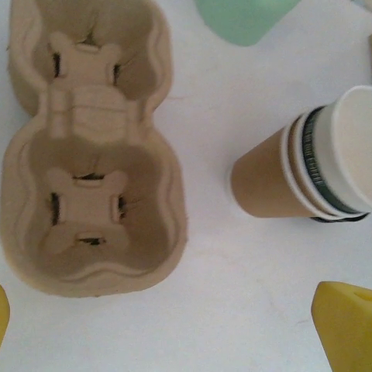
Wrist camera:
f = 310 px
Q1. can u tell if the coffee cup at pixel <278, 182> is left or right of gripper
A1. The coffee cup at pixel <278, 182> lies to the gripper's right.

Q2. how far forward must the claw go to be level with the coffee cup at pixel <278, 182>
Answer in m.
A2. Measured along the approach axis, the fingertips are short of the coffee cup at pixel <278, 182> by 0.145 m.

